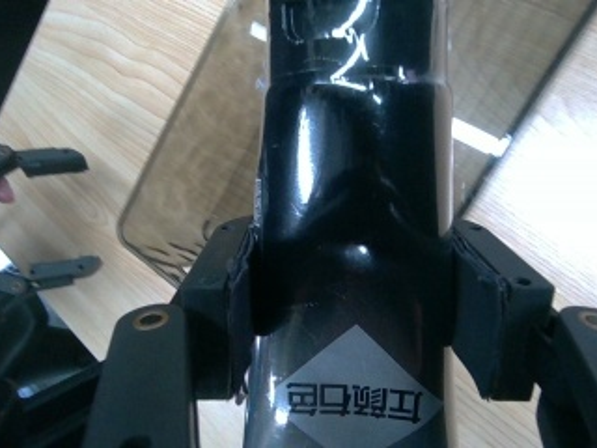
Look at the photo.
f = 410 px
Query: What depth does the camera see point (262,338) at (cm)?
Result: approx. 8.5 cm
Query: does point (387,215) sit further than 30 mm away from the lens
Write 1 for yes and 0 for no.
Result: 1
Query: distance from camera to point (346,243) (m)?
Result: approx. 0.080 m
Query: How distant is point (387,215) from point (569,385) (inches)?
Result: approx. 1.6 in
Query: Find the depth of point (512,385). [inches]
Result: approx. 2.9 in
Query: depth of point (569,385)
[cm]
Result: approx. 6.0 cm
